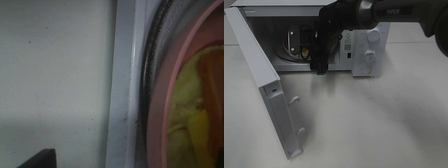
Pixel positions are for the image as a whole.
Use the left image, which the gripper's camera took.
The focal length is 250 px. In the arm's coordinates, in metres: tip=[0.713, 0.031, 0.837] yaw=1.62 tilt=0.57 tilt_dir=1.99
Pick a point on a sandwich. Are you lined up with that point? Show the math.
Sandwich: at (212, 140)
Where the gripper would land: (75, 124)
Error right in the image ≈ 0.063 m
Error up in the image ≈ 0.000 m
Image right, in the arm's axes = (cos(yaw), sin(yaw)) = (cos(1.62), sin(1.62)) = (-0.049, 0.999)
Image up, in the arm's axes = (-sin(yaw), cos(yaw)) = (-0.999, -0.049)
Move = error right × image right + error up × image up = 0.063 × (-0.049, 0.999) + 0.000 × (-0.999, -0.049) = (-0.003, 0.063) m
New position = tip + move = (0.713, 0.031) + (-0.003, 0.063) = (0.710, 0.094) m
Distance to move = √((-0.003)² + 0.063²) = 0.063 m
Lined up (within 0.02 m)? 0.063 ≥ 0.02, so no
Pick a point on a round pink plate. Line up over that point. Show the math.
Round pink plate: at (156, 156)
Where the gripper would land: (75, 124)
Error right in the image ≈ 0.017 m
Error up in the image ≈ -0.001 m
Image right, in the arm's axes = (cos(yaw), sin(yaw)) = (cos(1.62), sin(1.62)) = (-0.049, 0.999)
Image up, in the arm's axes = (-sin(yaw), cos(yaw)) = (-0.999, -0.049)
Move = error right × image right + error up × image up = 0.017 × (-0.049, 0.999) + (-0.001) × (-0.999, -0.049) = (0.000, 0.017) m
New position = tip + move = (0.713, 0.031) + (0.000, 0.017) = (0.713, 0.048) m
Distance to move = √(0.000² + 0.017²) = 0.017 m
Lined up already (within 0.02 m)? 0.017 < 0.02, so yes
